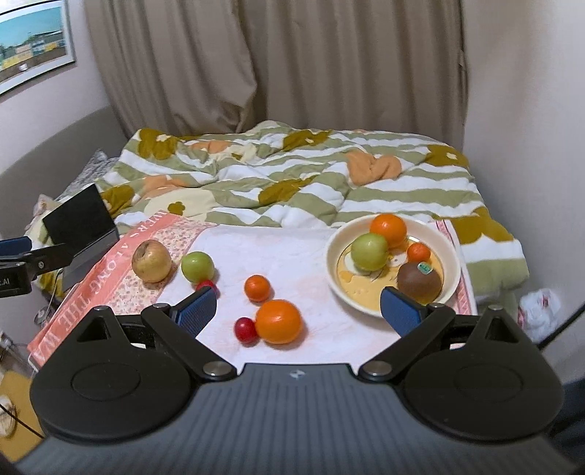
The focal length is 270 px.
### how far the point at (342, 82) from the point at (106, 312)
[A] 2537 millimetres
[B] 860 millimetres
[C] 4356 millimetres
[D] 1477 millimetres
D

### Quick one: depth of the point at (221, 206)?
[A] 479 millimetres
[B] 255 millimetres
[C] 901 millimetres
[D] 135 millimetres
C

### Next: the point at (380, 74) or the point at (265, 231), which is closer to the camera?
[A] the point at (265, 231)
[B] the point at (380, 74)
A

